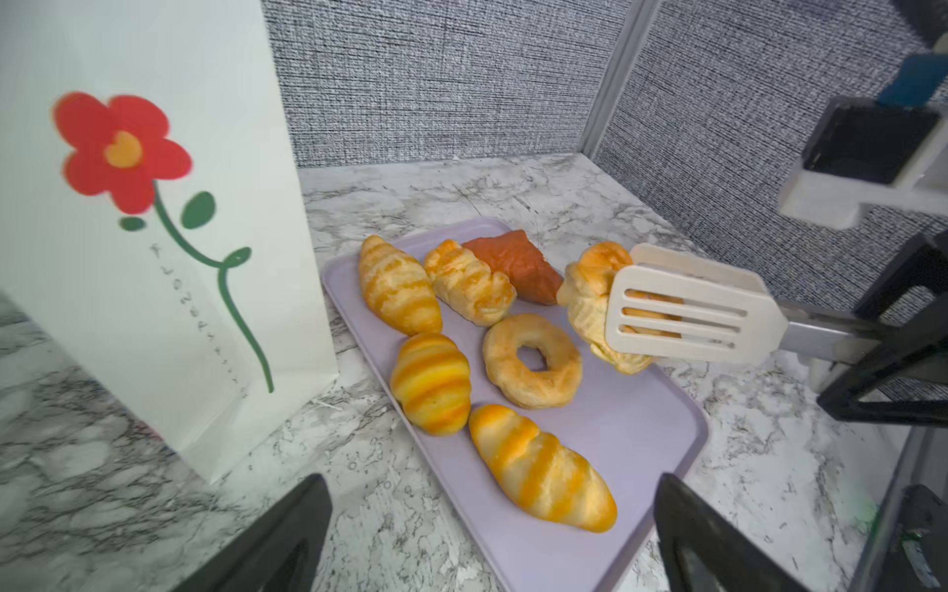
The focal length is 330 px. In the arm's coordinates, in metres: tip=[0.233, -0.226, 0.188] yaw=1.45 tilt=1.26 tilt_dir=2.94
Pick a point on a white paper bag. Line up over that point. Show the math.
White paper bag: pixel (156, 247)
Where the gripper would land: (422, 586)
Error right in the image ≈ -0.139 m
Error up in the image ≈ 0.084 m
Image right, in the arm's axes = (cos(yaw), sin(yaw)) = (cos(1.45), sin(1.45)) = (0.121, 0.993)
Image up, in the arm's axes = (-sin(yaw), cos(yaw)) = (-0.993, 0.121)
Move = error right × image right + error up × image up = -0.139 × (0.121, 0.993) + 0.084 × (-0.993, 0.121) = (-0.100, -0.128) m
Target = tip + move = (0.233, -0.226) + (-0.100, -0.128) = (0.133, -0.354) m
Distance to move = √((-0.100)² + (-0.128)²) = 0.162 m
Lined up before moving (within 0.02 m)? 0.162 ≥ 0.02, so no
